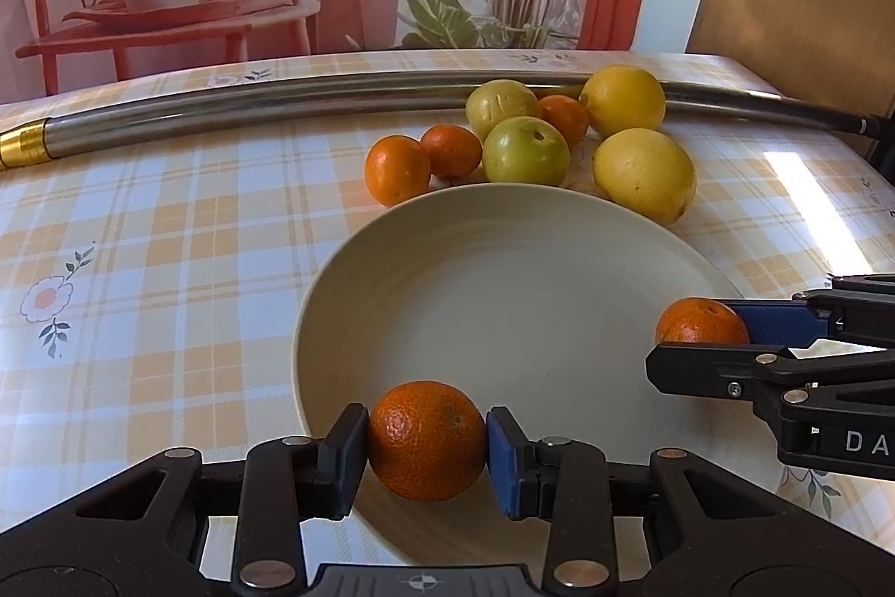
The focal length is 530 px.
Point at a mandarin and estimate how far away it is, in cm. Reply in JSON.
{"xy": [427, 440], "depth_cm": 13.2}
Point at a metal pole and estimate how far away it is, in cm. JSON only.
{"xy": [263, 112], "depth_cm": 32.4}
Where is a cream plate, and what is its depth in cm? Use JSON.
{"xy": [505, 266], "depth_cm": 24.7}
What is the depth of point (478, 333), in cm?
22.2
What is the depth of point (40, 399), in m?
0.181
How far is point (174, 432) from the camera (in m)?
0.182
